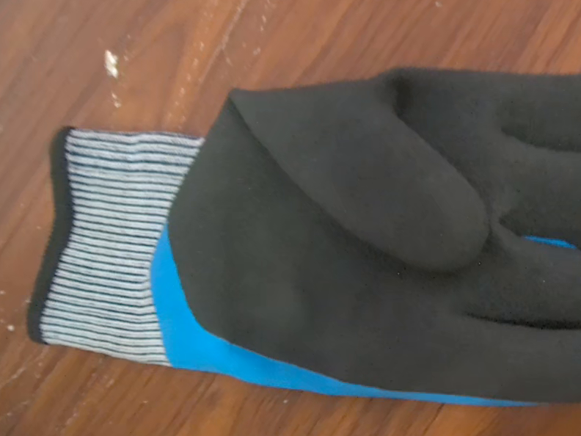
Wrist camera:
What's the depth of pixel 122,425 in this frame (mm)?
It's 220 millimeters away.
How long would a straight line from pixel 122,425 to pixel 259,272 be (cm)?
8.5 centimeters or so.
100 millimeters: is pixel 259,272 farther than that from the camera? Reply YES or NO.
YES
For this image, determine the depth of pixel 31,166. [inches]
That's 10.5 inches.
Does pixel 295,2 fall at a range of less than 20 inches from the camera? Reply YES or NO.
YES
